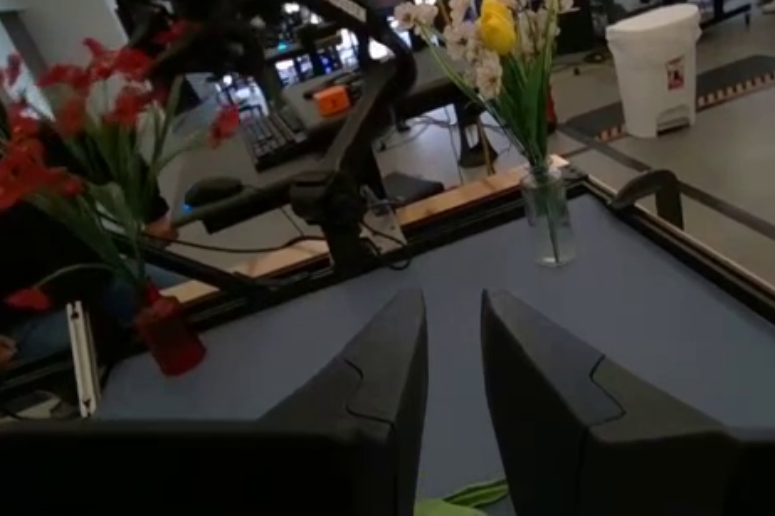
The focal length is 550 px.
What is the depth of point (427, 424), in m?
0.52
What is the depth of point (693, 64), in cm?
288.4
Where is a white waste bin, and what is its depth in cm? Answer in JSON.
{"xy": [653, 66], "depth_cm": 284.6}
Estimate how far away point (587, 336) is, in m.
0.56
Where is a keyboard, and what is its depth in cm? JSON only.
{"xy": [274, 131], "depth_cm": 127.0}
